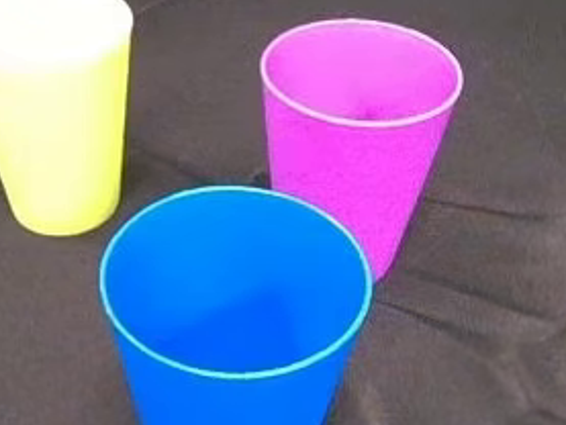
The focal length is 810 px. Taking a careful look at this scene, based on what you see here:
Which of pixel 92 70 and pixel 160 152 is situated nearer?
pixel 92 70

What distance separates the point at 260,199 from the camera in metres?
0.214

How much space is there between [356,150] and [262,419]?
96 mm

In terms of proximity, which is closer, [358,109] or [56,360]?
[56,360]

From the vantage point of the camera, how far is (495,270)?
1.042ft

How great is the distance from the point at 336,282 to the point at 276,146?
72mm

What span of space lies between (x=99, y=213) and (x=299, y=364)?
0.164 metres

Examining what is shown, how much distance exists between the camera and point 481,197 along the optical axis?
352mm

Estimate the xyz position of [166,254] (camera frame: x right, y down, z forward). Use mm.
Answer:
(-32, 11, 215)

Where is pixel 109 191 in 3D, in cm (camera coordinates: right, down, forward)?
(-6.8, -0.8, 31.3)

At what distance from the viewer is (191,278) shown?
225mm

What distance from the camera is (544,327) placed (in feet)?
0.974

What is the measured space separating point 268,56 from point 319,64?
30 millimetres

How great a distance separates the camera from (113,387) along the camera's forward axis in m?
0.261

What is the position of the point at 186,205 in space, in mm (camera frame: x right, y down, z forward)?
(-26, -2, 212)

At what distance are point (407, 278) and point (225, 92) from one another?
145 mm

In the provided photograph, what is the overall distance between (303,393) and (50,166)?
0.479 feet

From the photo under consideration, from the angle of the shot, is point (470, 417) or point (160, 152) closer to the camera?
point (470, 417)

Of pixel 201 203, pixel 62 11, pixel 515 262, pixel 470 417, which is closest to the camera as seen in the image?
pixel 201 203

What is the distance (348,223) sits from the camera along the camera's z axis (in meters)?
0.272

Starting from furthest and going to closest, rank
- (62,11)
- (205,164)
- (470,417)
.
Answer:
(205,164) > (62,11) > (470,417)

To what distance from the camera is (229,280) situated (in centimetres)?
23.0

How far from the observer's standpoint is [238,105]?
0.393 m
